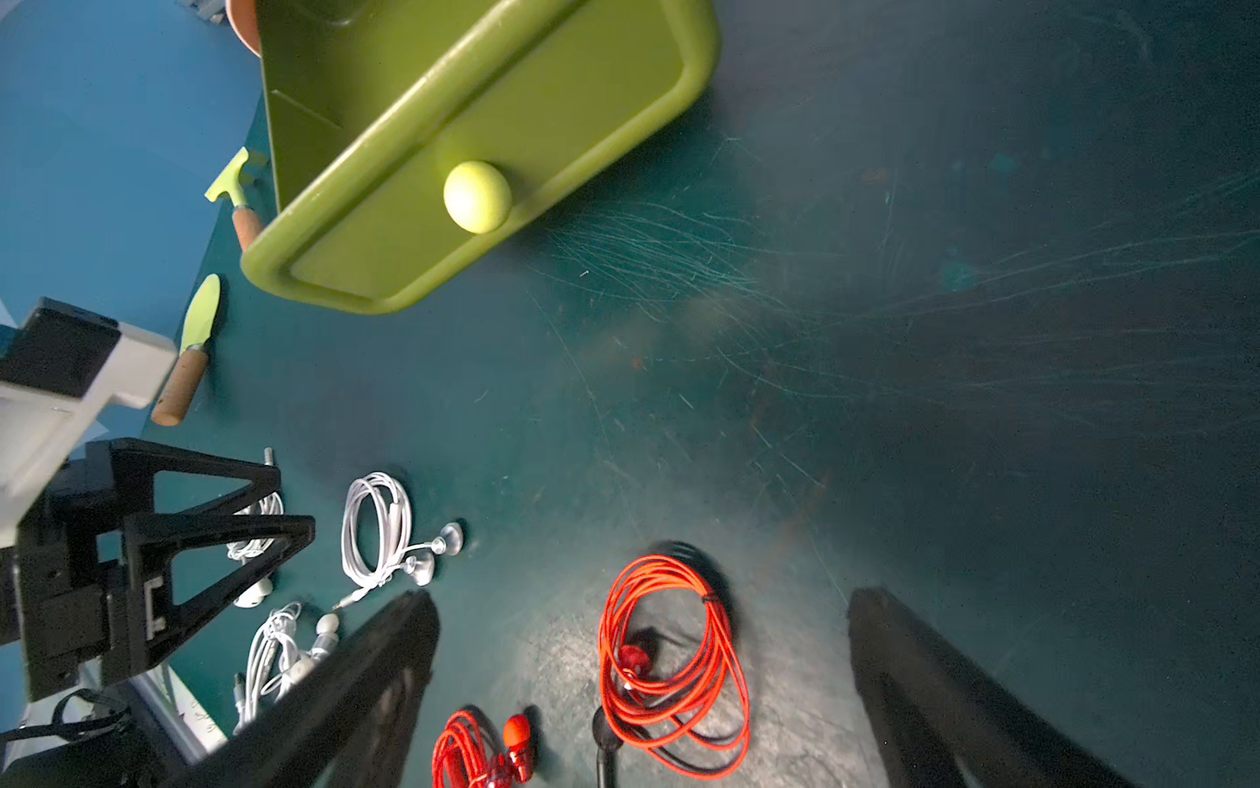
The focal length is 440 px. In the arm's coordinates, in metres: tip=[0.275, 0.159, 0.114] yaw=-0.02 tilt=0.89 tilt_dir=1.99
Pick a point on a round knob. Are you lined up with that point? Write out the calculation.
Round knob: at (474, 192)
Spot straight below the gripper: (748, 579)
Offset right in the image: about -0.064 m
Offset up in the image: about 0.126 m
Image right, in the arm's axes = (cos(yaw), sin(yaw)) = (cos(-0.02), sin(-0.02)) = (1.000, -0.020)
Image up, in the arm's axes = (-sin(yaw), cos(yaw)) = (0.020, 1.000)
Move = offset right * image right + offset up * image up = -0.064 * (1.000, -0.020) + 0.126 * (0.020, 1.000) = (-0.061, 0.127) m
Goal = tip + move = (0.275, 0.159) + (-0.061, 0.127) = (0.214, 0.286) m
Distance to move = sqrt((-0.061)^2 + 0.127^2) = 0.141 m
Lined up (within 0.02 m)? 0.141 >= 0.02, so no
